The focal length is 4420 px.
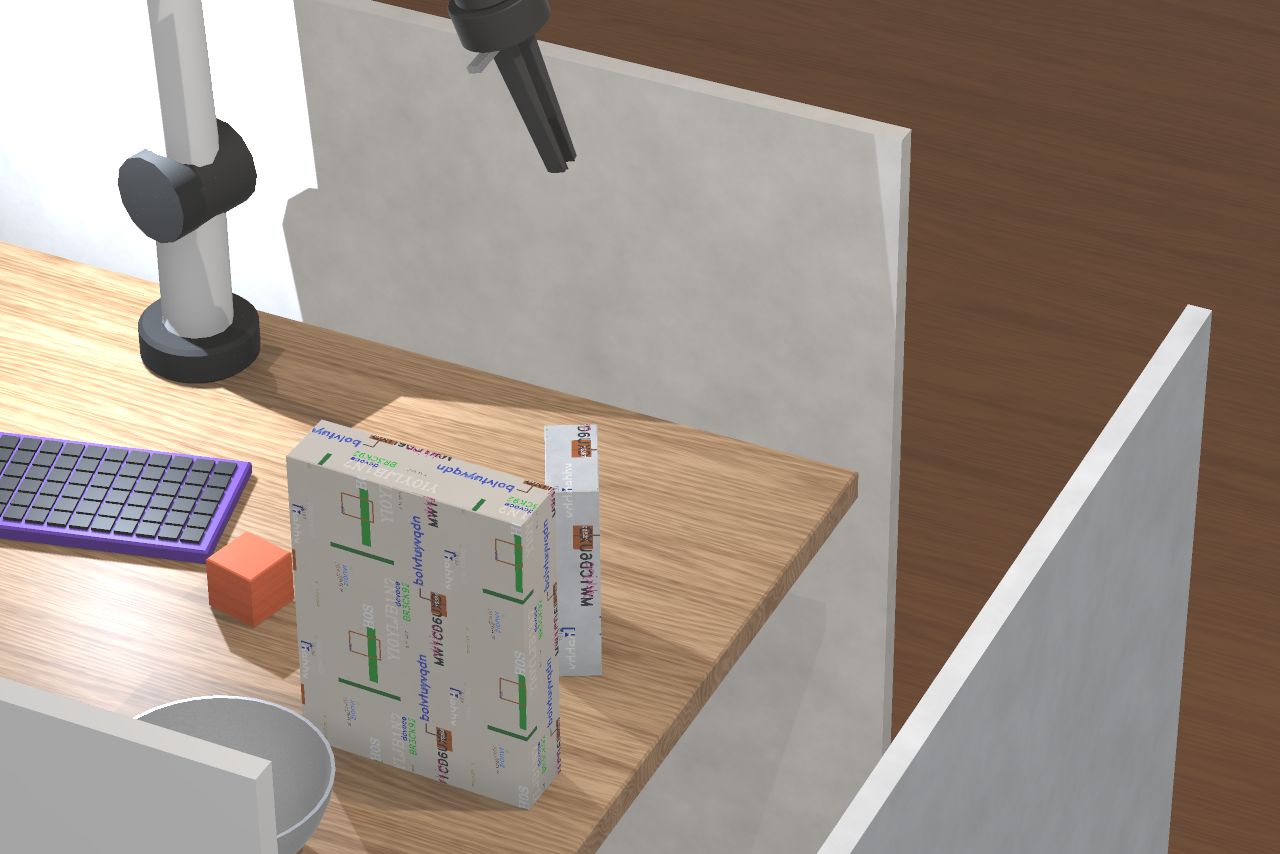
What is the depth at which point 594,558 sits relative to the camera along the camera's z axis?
3.418 metres

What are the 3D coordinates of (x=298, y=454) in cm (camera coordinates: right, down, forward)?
(-25.3, 2.0, 327.0)

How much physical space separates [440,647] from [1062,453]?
5.933 ft

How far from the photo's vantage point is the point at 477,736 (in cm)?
333.4

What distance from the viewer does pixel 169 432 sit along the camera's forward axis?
12.337 ft

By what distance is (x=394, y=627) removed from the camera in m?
3.313

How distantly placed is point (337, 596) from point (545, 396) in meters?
0.522

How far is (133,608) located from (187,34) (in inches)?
18.95

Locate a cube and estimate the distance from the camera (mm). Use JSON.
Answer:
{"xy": [250, 579], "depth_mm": 3511}

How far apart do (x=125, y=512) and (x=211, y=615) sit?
0.142 meters

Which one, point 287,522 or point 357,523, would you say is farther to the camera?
point 287,522

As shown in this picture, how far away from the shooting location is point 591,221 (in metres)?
3.756

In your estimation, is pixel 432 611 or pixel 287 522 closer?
pixel 432 611

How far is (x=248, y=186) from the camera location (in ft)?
12.340

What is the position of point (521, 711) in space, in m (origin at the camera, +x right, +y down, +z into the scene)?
(-0.088, 0.212, 3.298)

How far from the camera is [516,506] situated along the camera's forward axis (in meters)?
3.215

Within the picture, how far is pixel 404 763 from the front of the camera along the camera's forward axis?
3.388 m

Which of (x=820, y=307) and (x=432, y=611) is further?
(x=820, y=307)
